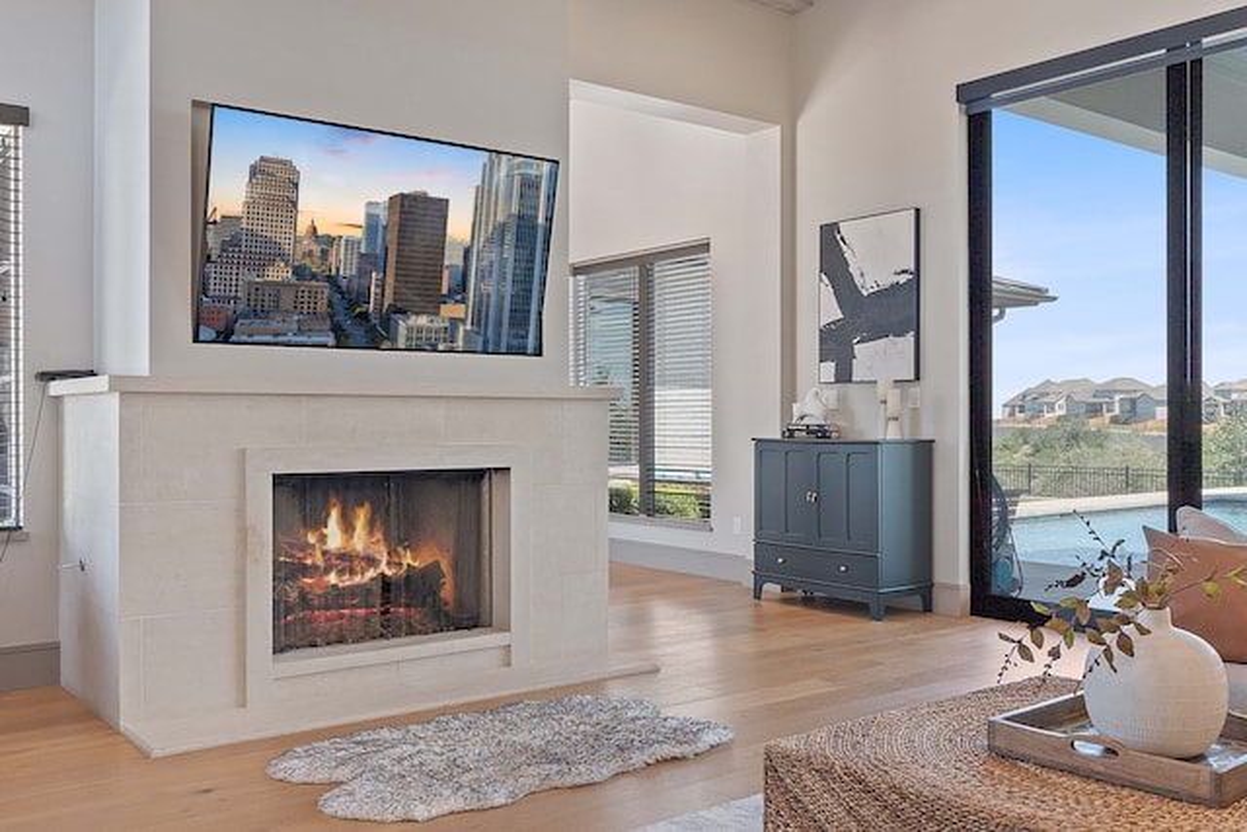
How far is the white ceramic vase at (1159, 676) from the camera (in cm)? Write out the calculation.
Edge pixels: (1166, 607), (1166, 756)
Actual size ≈ 25.4 cm
Size in the image = 756 − 607 = 149 px
Focal length ≈ 1110 px
Depth = focal length × actual size / size in the image = 1110 × 25.4 / 149 = 189.2 cm
